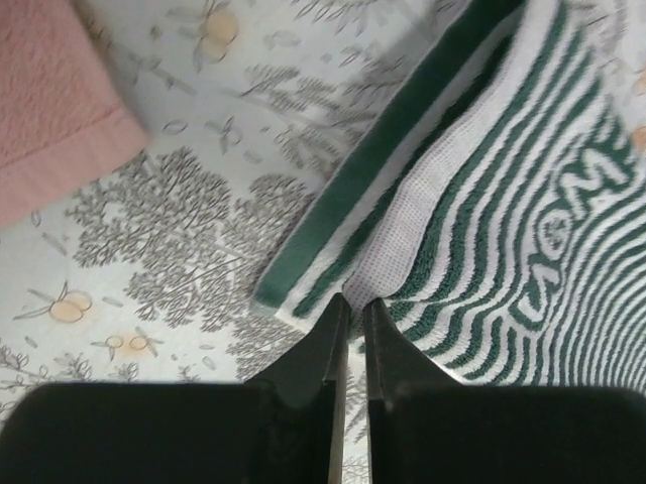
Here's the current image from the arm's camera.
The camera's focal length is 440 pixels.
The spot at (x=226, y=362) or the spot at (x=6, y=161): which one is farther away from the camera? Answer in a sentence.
As for the spot at (x=226, y=362) and the spot at (x=6, y=161), the farther away is the spot at (x=226, y=362).

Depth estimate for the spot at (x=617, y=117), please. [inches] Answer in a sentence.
From the look of it, the spot at (x=617, y=117) is 8.7 in from the camera.

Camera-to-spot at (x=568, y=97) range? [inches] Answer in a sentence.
Seen from the camera, the spot at (x=568, y=97) lies at a depth of 8.0 in.

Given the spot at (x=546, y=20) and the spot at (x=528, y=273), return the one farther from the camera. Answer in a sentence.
Of the spot at (x=546, y=20) and the spot at (x=528, y=273), the more distant from the viewpoint is the spot at (x=528, y=273).

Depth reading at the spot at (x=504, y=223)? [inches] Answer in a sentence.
The distance from the camera to the spot at (x=504, y=223) comes out to 8.9 in.

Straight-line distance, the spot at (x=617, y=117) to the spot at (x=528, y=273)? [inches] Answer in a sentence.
The spot at (x=528, y=273) lies at a distance from the spot at (x=617, y=117) of about 3.9 in.

